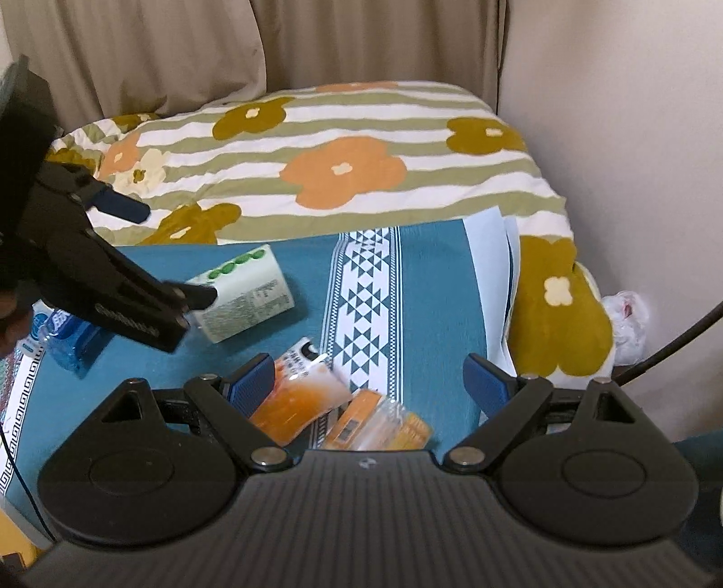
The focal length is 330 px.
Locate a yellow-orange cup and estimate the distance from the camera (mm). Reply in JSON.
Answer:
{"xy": [380, 428], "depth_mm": 186}

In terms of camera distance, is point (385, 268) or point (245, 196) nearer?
point (385, 268)

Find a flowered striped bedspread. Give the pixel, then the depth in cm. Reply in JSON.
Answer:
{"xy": [344, 168], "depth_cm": 75.5}

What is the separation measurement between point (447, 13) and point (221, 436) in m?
1.418

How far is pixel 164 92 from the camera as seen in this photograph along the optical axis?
1159mm

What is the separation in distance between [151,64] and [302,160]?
104.1 centimetres

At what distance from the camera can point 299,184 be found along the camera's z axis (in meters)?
0.734

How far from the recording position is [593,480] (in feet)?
0.136

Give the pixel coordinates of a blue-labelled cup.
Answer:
(68, 342)

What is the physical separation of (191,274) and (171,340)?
0.758 feet

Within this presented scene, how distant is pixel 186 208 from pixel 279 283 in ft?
2.023

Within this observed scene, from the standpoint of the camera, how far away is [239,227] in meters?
0.665

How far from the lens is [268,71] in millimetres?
1095

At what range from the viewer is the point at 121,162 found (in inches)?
36.95

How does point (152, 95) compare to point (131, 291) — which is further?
point (152, 95)

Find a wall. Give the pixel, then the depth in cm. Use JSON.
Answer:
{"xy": [624, 113], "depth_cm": 50.0}

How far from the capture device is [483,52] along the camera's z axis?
1.036 metres

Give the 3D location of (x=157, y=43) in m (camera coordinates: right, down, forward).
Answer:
(-0.847, -0.950, 0.912)

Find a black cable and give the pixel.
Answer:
[672, 347]

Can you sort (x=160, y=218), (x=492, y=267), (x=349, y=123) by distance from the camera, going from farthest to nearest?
(x=349, y=123) > (x=160, y=218) > (x=492, y=267)

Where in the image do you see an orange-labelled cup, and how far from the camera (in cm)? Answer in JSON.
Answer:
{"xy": [294, 398], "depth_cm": 20.7}

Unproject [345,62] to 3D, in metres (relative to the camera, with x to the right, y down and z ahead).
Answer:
(-0.083, -0.852, 1.138)

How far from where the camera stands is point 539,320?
1.295 ft
